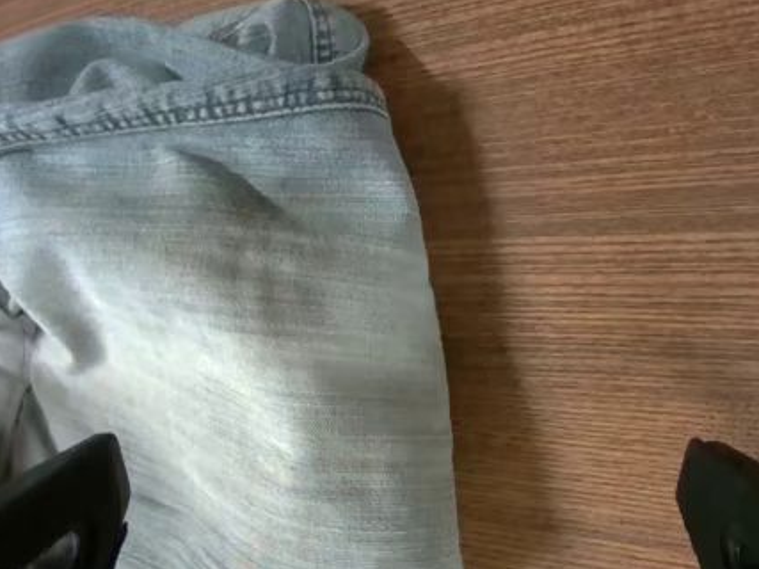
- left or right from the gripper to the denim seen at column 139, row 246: Left.
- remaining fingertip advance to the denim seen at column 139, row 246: 8.7 centimetres.
